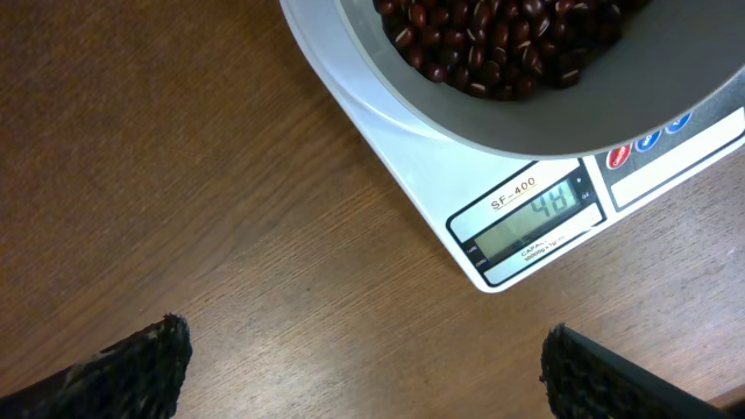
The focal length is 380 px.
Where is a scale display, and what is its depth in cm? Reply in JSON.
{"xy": [554, 203], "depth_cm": 18.1}
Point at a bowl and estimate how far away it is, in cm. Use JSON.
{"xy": [676, 58], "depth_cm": 10.6}
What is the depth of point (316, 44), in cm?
12.9
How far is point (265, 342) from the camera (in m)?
0.226
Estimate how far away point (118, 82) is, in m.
0.164
